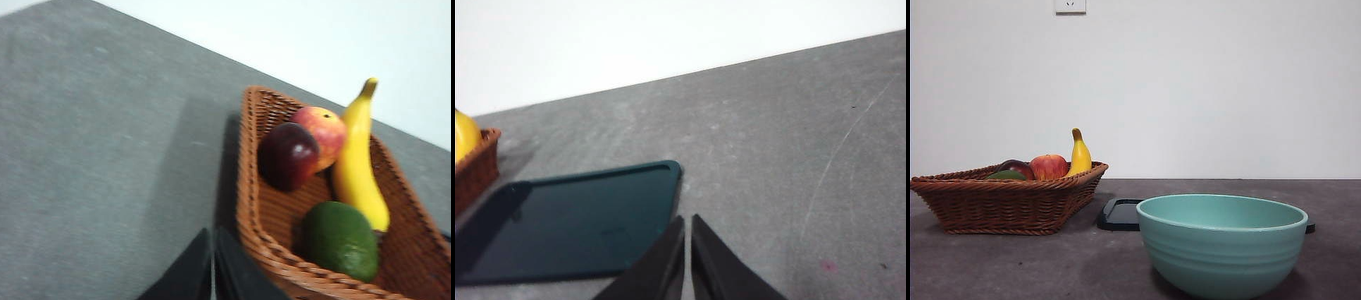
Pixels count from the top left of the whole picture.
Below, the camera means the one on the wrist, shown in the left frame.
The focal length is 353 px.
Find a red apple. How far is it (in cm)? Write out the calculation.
Position in the image: (322, 132)
Opposite edges: (311, 106), (335, 158)
Span in pixels = √((335 − 311)² + (158 − 106)²) = 57 px
True span ≈ 6.6 cm
Distance from the camera = focal length × true span / span in pixels = 353 × 6.6 / 57 = 40.9 cm
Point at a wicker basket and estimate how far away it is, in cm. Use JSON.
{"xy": [262, 247], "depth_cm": 21.8}
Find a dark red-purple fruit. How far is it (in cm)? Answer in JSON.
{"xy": [287, 155], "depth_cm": 34.4}
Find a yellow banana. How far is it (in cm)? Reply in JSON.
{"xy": [357, 164], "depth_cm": 39.2}
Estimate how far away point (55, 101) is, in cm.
36.1
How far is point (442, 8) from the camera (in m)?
0.633
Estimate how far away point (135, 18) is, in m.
0.680
